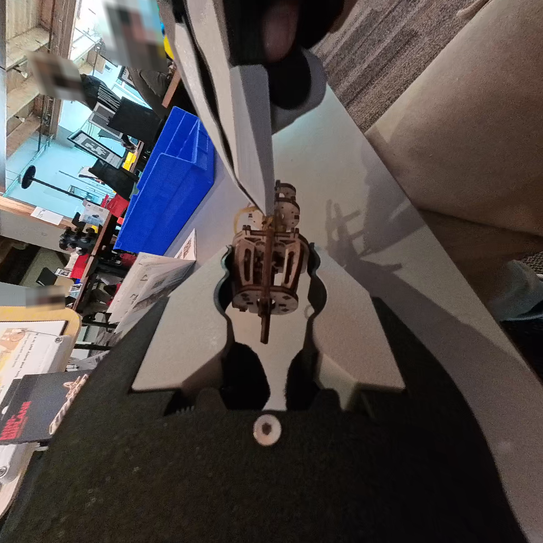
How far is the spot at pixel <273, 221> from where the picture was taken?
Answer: About 13.9 cm.
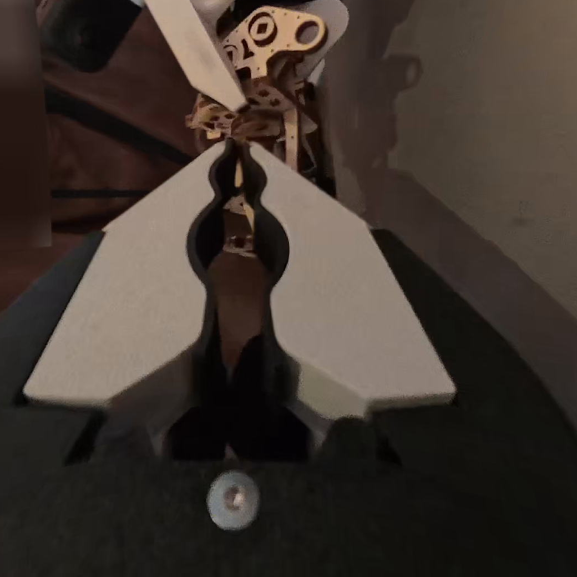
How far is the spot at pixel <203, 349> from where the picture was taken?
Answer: About 7.4 cm.
